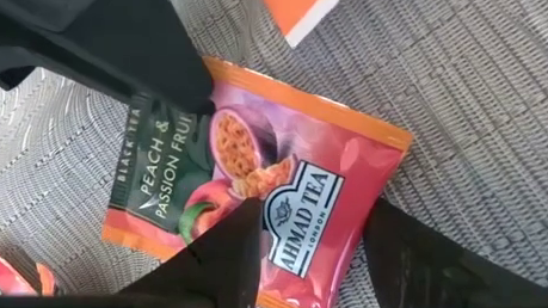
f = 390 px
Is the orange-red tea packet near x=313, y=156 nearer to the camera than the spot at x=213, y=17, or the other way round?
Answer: orange-red tea packet near x=313, y=156
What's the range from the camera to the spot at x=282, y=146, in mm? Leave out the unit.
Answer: 105
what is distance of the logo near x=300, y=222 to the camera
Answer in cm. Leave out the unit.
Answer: 10.3
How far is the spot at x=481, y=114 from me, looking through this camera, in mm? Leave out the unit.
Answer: 88
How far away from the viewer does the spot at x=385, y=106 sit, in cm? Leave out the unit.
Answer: 10.1
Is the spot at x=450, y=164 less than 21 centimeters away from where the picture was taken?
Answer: yes
